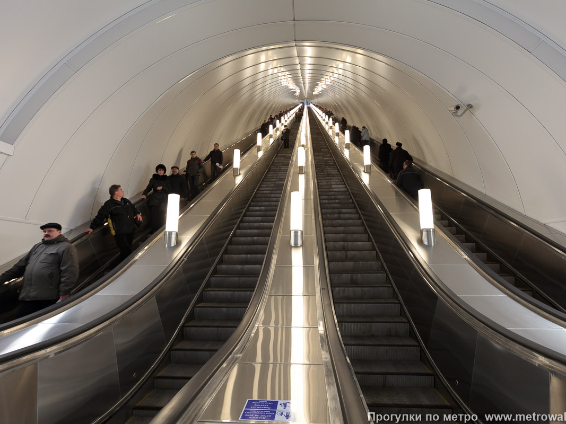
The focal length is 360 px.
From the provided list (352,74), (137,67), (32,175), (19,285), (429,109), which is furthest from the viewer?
(352,74)

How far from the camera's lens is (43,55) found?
18.5ft

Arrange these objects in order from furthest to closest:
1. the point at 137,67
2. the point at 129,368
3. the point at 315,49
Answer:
the point at 315,49 → the point at 137,67 → the point at 129,368

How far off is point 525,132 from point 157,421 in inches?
322

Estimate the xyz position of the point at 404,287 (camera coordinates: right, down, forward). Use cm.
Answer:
(173, 107, 512)

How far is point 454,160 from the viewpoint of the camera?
11440 millimetres

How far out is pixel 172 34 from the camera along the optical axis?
25.6 feet

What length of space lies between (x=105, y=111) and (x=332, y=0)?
17.9 ft

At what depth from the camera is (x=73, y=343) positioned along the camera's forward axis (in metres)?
3.09

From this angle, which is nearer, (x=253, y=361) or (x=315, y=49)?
(x=253, y=361)

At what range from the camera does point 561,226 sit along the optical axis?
22.8 ft

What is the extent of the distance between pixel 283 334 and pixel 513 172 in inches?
288

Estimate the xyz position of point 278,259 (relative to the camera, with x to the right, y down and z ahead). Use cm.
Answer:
(-7, 76, 573)

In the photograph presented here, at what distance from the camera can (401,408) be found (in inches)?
134

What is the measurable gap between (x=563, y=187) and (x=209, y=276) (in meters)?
6.80

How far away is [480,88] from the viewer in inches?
313

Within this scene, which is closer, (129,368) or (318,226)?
(129,368)

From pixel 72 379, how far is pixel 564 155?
8.01m

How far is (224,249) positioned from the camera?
297 inches

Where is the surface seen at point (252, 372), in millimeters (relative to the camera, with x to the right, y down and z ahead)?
(-237, 1252, 2838)

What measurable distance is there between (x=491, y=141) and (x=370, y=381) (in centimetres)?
727

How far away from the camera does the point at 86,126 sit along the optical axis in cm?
764

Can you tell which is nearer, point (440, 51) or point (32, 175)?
point (32, 175)
